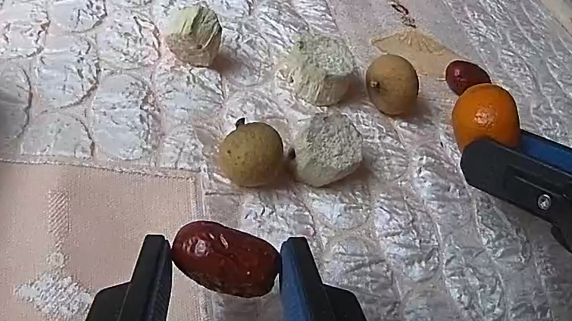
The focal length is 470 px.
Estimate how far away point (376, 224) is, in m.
0.180
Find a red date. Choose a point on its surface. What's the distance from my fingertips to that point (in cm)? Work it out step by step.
Where the fingertips would meet: at (221, 263), depth: about 13.1 cm
Red date: at (226, 260), depth: about 11.7 cm
Ahead = object depth - fingertip depth = 11.7 - 13.1 = -1.4 cm
Right of the fingertips: about 0.1 cm
Down from the fingertips: about -0.4 cm
Distance = sqrt(ahead^2 + right^2 + down^2) = sqrt((-1.4)^2 + 0.1^2 + (-0.4)^2) = 1.5 cm
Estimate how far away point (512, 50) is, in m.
0.283
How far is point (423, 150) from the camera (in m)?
0.206
